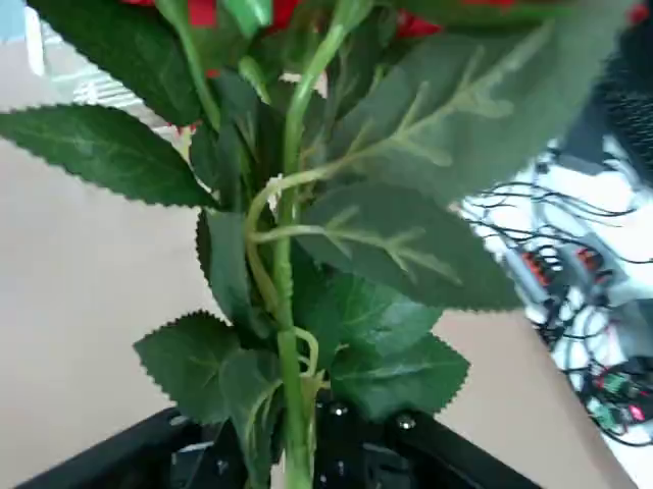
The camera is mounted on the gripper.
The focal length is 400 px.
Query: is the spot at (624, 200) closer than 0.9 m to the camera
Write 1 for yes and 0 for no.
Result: 1
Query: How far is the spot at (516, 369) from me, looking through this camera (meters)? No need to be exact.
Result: 0.58
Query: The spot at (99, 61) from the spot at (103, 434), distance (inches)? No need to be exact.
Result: 22
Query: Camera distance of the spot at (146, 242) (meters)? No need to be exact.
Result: 0.62
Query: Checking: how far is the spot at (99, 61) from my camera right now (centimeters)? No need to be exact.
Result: 8
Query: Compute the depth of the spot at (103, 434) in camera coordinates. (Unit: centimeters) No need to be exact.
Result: 50
